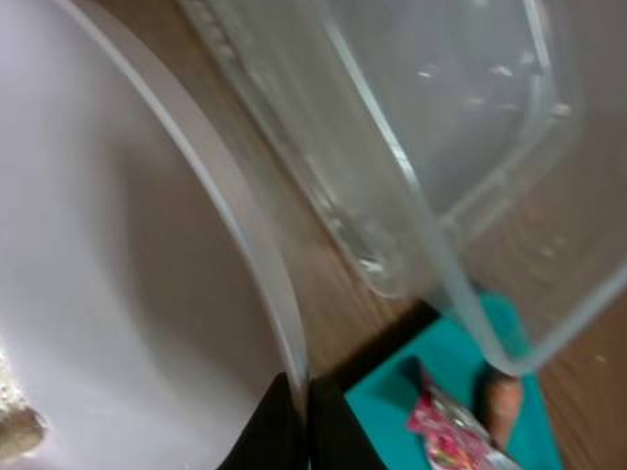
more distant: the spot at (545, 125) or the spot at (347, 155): The spot at (545, 125).
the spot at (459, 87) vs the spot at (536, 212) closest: The spot at (459, 87).
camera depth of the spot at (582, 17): 29.1 centimetres.
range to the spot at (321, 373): 27.8 centimetres.
